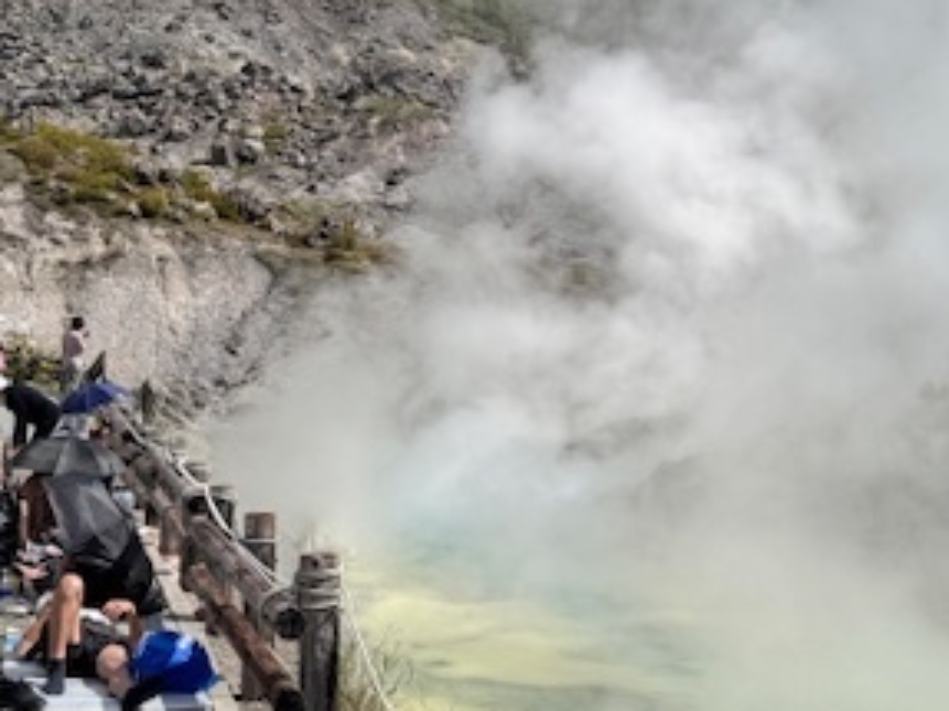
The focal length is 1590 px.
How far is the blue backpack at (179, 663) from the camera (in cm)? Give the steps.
Endpoints: (129, 677), (219, 677)
Actual size ≈ 40.8 cm
Apparent size = 219 - 129 = 90 px
Distance from the camera = focal length × actual size / apparent size = 1590 × 40.8 / 90 = 720.8 cm
